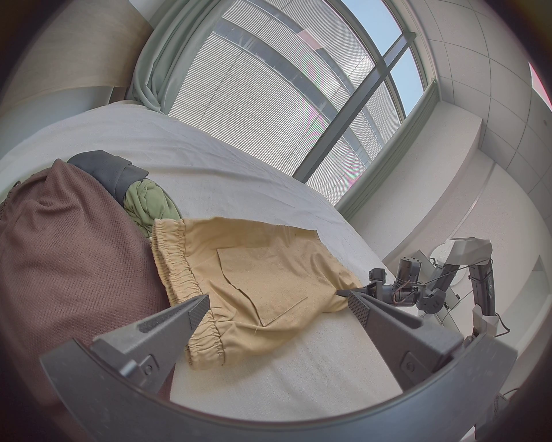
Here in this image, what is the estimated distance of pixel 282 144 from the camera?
127.1cm

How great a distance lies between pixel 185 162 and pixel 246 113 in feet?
2.846

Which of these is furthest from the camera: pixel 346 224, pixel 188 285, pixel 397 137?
pixel 397 137

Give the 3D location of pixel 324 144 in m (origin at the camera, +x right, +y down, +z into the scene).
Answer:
(0.487, -0.770, 1.343)

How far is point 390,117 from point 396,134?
223mm

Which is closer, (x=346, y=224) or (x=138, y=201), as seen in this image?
(x=138, y=201)

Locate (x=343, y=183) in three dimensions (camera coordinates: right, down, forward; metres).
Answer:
(0.876, -0.479, 1.768)

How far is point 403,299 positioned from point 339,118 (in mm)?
1582

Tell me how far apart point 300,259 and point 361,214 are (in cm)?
208.4

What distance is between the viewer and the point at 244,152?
101.6 centimetres

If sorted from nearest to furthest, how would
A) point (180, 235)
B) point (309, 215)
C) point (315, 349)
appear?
point (180, 235)
point (315, 349)
point (309, 215)

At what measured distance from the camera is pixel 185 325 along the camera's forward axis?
0.199ft

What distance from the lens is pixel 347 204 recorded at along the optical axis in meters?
1.893

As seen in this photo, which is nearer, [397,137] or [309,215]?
[309,215]

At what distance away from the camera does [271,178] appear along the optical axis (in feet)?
2.767

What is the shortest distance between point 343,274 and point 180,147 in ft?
2.143

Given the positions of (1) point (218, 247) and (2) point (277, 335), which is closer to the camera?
(2) point (277, 335)

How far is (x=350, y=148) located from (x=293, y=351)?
5.934 feet

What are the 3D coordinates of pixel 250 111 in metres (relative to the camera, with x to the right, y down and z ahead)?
(-0.185, -0.835, 0.965)

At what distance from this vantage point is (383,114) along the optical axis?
49.69 inches

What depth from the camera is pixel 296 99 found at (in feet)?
3.328

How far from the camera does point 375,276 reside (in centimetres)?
32.4

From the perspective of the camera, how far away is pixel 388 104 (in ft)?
3.968
